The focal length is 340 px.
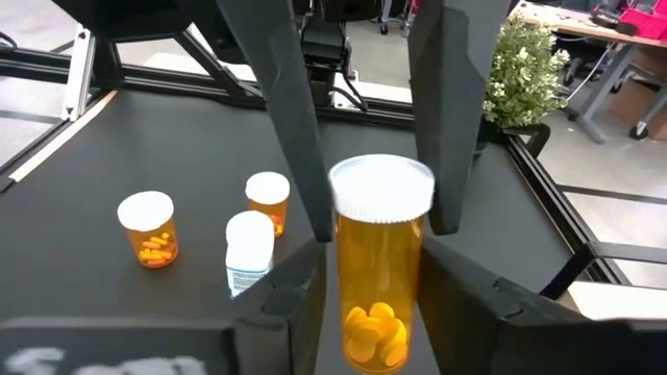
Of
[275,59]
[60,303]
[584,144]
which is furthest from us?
[584,144]

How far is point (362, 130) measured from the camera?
594mm

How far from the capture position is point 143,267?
0.34m

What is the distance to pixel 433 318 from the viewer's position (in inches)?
3.36

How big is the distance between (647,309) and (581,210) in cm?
214.6

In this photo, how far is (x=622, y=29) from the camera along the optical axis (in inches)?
87.67

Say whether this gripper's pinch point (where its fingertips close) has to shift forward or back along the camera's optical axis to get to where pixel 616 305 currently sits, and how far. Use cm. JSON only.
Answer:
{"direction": "forward", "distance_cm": 8.6}

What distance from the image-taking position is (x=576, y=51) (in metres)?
2.50

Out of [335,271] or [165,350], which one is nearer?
[165,350]

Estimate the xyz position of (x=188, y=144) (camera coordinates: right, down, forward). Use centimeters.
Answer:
(-21.6, -6.6, 49.5)

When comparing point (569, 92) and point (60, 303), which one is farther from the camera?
point (569, 92)

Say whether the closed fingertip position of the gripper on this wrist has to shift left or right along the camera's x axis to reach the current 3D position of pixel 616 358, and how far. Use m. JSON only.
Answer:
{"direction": "right", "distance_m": 0.020}

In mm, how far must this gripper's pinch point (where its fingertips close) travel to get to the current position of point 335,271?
267

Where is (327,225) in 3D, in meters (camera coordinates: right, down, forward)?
(-0.002, 0.009, 0.085)

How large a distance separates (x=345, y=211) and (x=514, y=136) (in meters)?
0.64

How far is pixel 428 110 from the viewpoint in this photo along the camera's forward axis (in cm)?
8.9

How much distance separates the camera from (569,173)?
2250 mm

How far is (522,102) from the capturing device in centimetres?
47.3

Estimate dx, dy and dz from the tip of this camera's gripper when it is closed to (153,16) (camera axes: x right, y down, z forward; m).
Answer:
(-0.078, -0.083, 0.015)

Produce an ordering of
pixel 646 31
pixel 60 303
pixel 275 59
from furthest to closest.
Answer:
pixel 646 31, pixel 60 303, pixel 275 59

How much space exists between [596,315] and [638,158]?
322.0cm

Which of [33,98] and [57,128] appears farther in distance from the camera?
[33,98]

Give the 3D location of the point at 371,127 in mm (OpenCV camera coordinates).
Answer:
(66, -111, 608)

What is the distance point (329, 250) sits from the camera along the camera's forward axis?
38.6 cm

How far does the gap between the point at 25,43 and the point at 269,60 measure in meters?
3.58

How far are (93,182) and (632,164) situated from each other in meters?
3.25

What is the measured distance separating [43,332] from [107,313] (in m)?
0.33
